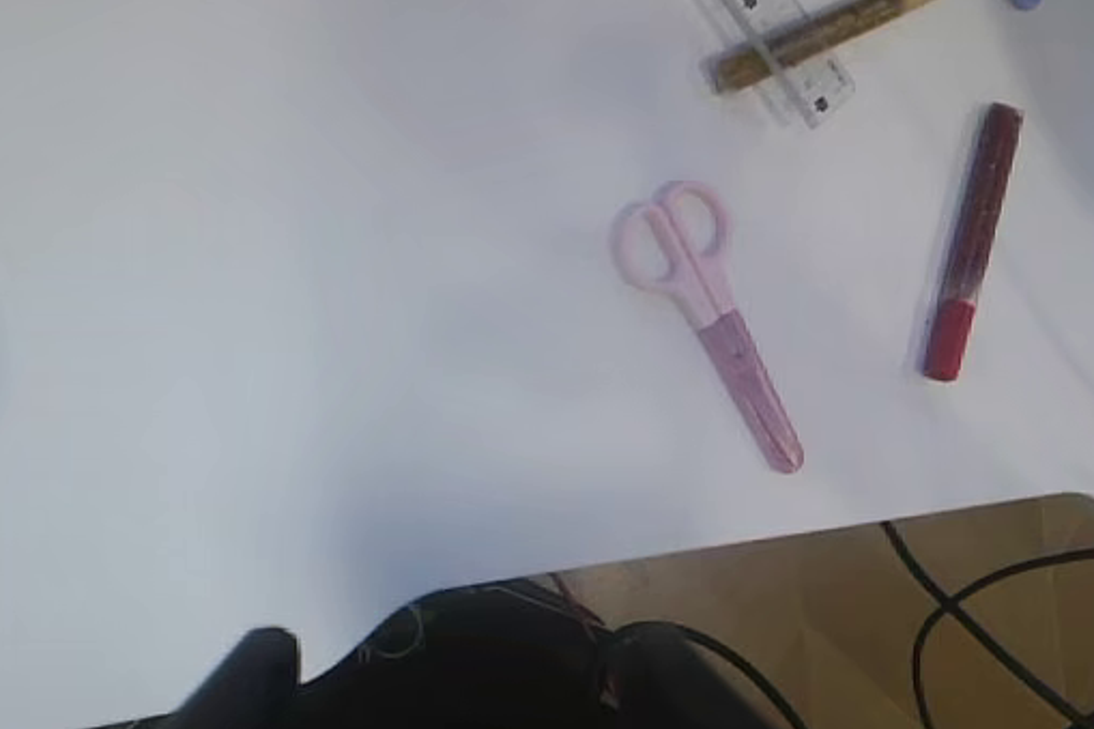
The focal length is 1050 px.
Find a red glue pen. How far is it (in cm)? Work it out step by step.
Location: (981, 213)
Opposite edges: (938, 378), (1006, 107)
Span in the image = √((1006 - 938)² + (378 - 107)²) = 279 px
Real span ≈ 12.8 cm
Distance = focal length × real span / span in the image = 1050 × 12.8 / 279 = 48.2 cm
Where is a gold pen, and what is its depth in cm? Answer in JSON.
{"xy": [875, 9], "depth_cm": 44.2}
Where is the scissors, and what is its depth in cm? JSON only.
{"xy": [693, 282], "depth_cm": 41.5}
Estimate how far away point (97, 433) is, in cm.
33.9
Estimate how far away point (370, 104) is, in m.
0.376
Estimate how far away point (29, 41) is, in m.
0.338
